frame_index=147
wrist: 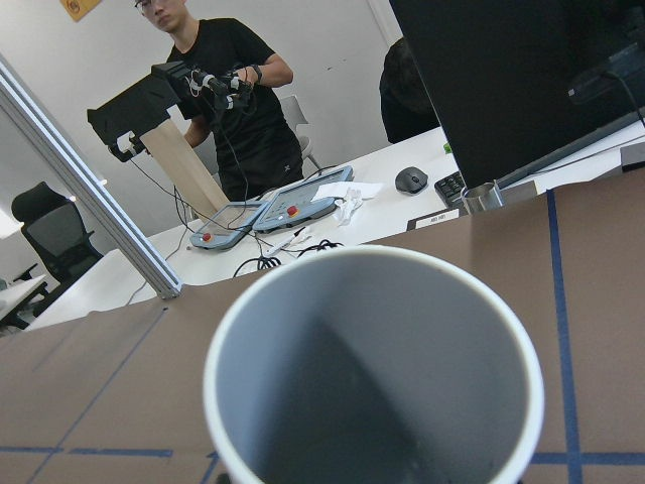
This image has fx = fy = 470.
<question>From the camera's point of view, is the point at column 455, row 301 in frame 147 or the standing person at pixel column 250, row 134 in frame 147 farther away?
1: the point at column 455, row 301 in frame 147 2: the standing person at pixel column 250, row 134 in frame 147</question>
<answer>2</answer>
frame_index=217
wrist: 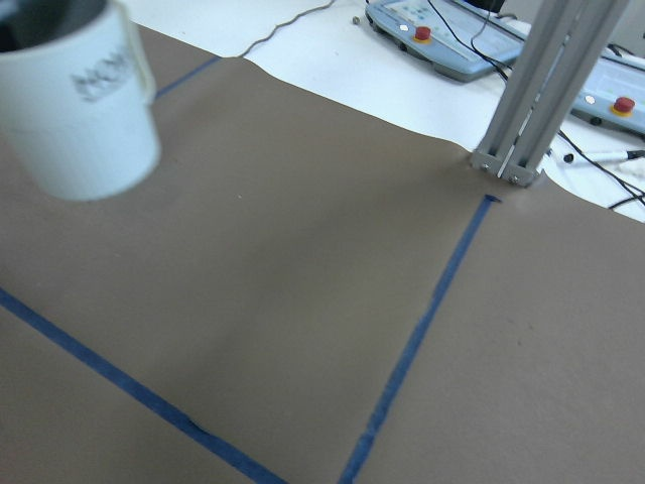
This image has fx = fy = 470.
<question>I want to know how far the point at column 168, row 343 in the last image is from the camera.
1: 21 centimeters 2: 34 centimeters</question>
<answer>2</answer>
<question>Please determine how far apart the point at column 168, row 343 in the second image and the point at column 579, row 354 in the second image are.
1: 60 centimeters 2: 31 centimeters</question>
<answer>2</answer>
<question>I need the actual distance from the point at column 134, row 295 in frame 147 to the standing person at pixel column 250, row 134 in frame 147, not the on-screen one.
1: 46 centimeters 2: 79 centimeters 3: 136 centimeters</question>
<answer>2</answer>
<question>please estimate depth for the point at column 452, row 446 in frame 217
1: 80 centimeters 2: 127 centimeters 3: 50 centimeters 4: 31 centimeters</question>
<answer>4</answer>
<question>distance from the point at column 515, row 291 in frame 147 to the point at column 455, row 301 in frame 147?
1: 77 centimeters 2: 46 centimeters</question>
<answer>2</answer>
